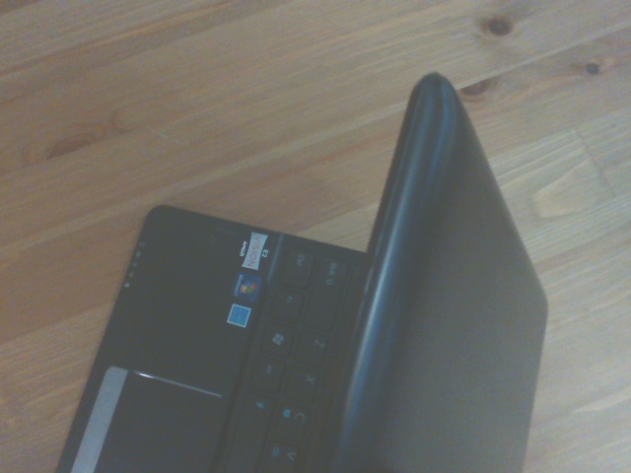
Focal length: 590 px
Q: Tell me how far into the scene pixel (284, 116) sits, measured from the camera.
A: ~348 millimetres
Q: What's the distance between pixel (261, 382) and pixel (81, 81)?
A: ~210 millimetres
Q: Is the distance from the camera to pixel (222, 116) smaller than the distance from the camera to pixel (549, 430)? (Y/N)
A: N
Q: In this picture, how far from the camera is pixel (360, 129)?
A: ~346 millimetres
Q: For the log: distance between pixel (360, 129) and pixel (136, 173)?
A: ~130 millimetres
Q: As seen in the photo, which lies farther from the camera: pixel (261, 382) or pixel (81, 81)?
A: Pixel (81, 81)
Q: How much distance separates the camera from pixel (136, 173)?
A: ~340 millimetres
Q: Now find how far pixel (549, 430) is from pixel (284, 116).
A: ~221 millimetres
